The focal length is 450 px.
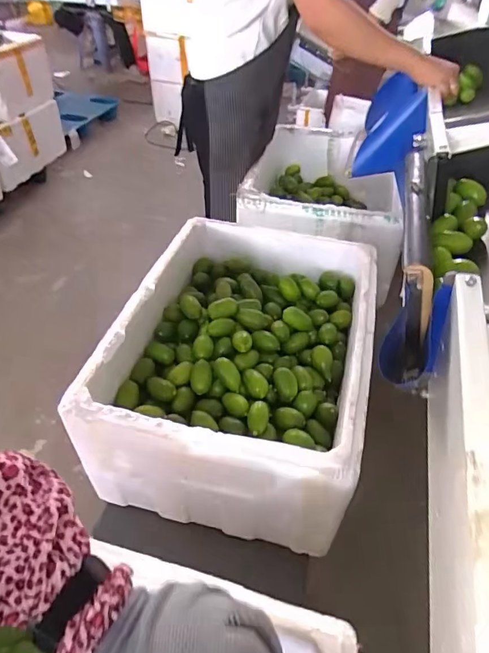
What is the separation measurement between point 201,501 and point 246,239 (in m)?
0.566

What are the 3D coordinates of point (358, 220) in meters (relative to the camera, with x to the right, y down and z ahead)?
(0.276, -0.257, 1.083)

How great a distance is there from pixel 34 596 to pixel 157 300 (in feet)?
2.666

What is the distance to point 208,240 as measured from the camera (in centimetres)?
102.1

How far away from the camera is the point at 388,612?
1.001m

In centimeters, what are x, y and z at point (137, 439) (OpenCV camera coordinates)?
(-15.4, 16.2, 64.5)

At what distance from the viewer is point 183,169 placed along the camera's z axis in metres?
2.474

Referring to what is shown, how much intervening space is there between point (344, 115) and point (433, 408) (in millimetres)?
1262

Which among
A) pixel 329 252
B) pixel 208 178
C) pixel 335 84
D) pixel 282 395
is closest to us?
pixel 282 395

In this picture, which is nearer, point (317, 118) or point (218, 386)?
point (218, 386)

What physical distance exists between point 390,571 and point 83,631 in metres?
0.923

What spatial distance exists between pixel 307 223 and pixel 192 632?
3.051 ft

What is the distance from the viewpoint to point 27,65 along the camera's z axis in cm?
206.9

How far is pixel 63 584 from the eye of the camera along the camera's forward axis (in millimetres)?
328

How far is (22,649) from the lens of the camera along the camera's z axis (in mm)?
523

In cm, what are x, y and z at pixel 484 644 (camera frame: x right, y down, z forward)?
(12.6, 16.7, 23.3)

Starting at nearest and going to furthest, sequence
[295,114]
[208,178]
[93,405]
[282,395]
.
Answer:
1. [93,405]
2. [282,395]
3. [208,178]
4. [295,114]

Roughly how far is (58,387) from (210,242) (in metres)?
0.971

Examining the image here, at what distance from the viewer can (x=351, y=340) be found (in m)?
0.808

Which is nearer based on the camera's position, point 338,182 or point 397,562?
point 397,562

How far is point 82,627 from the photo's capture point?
313 millimetres

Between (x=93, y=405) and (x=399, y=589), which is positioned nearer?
(x=93, y=405)

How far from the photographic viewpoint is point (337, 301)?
95.4 cm
